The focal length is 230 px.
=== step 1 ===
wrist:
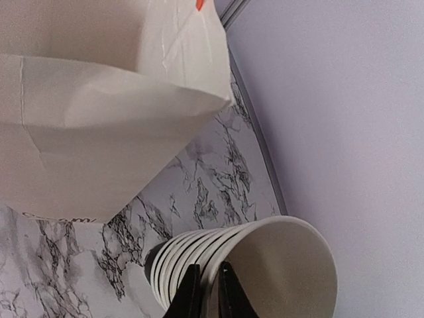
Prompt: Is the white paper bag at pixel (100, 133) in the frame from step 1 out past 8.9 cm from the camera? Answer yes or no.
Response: No

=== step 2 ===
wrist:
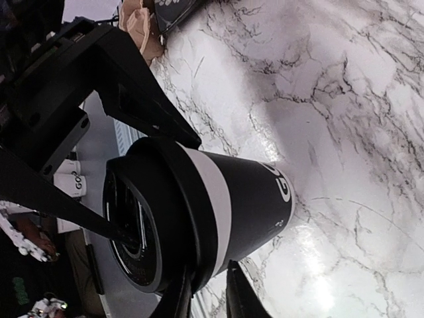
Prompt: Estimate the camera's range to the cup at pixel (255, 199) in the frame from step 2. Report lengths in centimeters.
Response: 11.8 cm

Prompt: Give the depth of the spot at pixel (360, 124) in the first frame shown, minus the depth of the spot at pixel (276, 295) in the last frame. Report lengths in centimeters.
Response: 14.0 cm

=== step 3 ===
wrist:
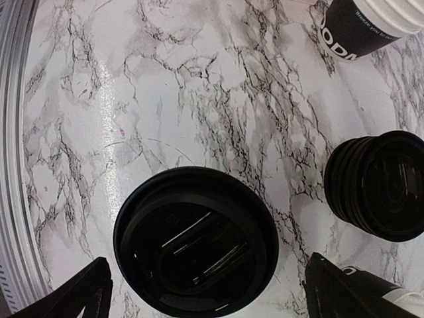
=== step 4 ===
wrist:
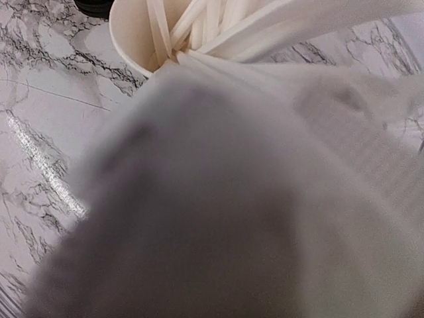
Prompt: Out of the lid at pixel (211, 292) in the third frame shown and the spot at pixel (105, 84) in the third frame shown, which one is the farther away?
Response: The spot at pixel (105, 84) in the third frame shown

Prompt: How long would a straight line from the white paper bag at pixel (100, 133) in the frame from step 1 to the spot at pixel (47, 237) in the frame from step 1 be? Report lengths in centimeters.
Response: 25.4 cm

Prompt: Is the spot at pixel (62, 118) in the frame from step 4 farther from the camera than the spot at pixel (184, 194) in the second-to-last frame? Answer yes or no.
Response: Yes

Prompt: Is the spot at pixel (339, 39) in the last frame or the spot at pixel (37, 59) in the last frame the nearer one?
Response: The spot at pixel (37, 59) in the last frame

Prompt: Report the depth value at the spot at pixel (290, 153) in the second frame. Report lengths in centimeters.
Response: 17.4 cm

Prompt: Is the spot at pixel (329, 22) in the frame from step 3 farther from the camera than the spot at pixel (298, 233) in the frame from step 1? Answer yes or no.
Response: Yes

